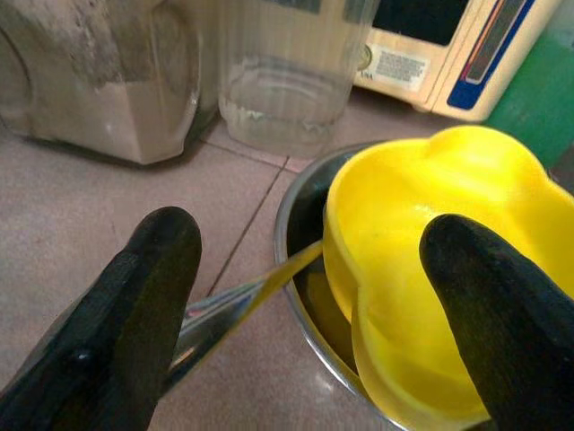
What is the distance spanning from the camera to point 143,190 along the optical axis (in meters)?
0.211

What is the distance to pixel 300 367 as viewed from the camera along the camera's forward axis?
152mm

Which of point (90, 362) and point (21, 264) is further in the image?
point (21, 264)

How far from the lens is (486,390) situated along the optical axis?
7.3 cm

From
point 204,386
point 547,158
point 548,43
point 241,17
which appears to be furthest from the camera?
point 547,158

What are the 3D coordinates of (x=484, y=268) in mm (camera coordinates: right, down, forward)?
(42, 11, 76)

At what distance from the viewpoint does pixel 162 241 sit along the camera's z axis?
0.268 feet

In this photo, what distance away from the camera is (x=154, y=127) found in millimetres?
182

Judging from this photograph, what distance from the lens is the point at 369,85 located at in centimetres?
25.7

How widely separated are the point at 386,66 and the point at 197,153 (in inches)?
5.52

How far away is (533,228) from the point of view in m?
0.170

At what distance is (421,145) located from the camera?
0.183 meters

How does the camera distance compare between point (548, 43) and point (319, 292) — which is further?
point (548, 43)

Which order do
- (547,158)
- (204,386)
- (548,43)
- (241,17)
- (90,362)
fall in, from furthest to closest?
(547,158), (548,43), (241,17), (204,386), (90,362)

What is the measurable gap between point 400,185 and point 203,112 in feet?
0.387

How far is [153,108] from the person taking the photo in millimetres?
174

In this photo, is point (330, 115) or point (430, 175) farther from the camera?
point (330, 115)

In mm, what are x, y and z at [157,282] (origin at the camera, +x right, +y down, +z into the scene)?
(-26, 13, 72)

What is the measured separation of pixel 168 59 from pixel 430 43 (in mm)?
162

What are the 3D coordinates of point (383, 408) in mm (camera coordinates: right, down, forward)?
(29, 57, 106)

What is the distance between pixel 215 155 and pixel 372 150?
0.352 feet

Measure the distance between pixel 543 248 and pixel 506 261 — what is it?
119 mm

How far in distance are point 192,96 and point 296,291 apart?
112 millimetres
